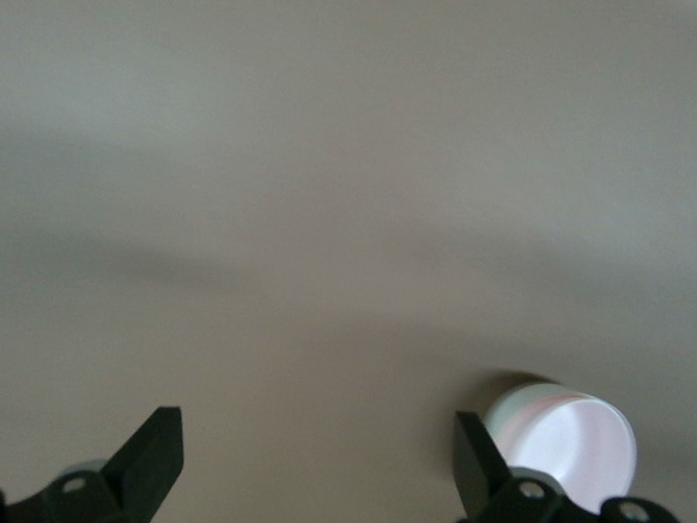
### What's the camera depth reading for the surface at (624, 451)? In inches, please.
approx. 14.9 inches

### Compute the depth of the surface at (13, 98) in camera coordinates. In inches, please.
approx. 14.6 inches

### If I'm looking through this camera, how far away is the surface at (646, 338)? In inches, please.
approx. 15.9 inches

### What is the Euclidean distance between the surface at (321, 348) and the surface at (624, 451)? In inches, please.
approx. 10.4 inches

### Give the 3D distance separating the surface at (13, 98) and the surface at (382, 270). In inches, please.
approx. 13.0 inches

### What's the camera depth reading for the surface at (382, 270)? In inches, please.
approx. 15.5 inches

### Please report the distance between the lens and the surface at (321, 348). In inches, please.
approx. 15.9 inches

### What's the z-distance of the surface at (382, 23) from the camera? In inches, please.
approx. 14.3 inches

